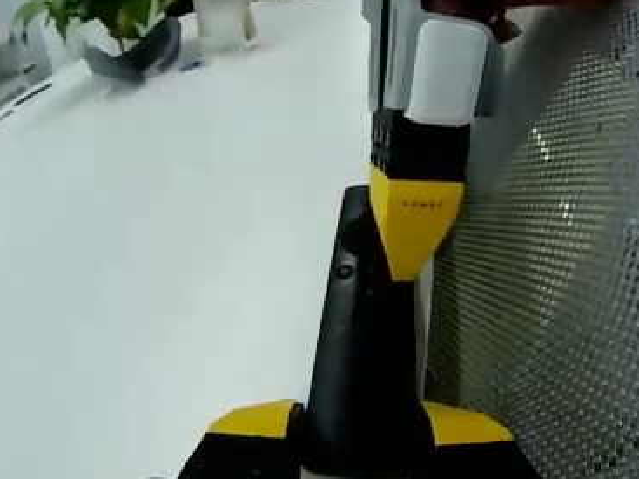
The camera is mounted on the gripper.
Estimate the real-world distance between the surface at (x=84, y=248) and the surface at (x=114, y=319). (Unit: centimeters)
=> 7.7
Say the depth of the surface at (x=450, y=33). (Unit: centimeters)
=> 8.1
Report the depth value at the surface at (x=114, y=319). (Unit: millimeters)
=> 171
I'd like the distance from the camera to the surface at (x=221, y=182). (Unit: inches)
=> 10.0
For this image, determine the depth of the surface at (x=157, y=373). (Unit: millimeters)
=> 147
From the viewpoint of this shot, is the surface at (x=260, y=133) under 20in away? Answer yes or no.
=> Yes
